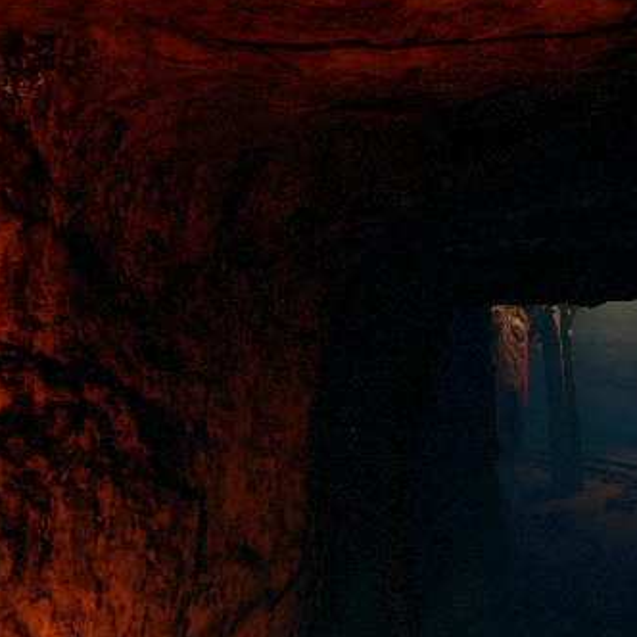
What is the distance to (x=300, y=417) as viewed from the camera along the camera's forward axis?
3.99 metres

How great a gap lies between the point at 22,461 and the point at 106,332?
0.66 metres

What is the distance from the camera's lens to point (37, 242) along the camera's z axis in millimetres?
2112

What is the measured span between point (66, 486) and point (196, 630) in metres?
1.67

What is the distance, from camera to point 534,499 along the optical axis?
1151cm

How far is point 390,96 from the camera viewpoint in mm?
2258

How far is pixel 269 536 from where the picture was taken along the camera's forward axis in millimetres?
4121

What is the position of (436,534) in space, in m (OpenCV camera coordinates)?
(1.16, 2.09, 6.11)

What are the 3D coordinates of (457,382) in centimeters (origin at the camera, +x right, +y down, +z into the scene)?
(183, 82, 808)

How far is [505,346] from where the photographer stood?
32.2 feet

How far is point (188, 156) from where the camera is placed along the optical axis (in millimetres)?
2970

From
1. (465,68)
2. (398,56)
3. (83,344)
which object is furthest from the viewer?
(83,344)

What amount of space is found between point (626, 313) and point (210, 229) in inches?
576

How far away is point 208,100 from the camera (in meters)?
2.45

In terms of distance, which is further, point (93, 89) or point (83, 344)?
point (83, 344)

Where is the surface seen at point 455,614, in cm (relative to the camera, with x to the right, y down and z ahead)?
(146, 311, 666)

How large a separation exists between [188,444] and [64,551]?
89cm

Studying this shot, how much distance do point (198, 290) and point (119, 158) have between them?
1004 mm

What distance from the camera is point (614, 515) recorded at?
10.0m

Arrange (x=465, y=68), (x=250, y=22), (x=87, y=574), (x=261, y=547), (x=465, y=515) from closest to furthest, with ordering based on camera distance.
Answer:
(x=250, y=22) < (x=465, y=68) < (x=87, y=574) < (x=261, y=547) < (x=465, y=515)

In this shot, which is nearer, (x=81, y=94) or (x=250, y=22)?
(x=250, y=22)

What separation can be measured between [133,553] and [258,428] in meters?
1.08

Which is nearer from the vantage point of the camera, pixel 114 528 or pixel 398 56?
pixel 398 56
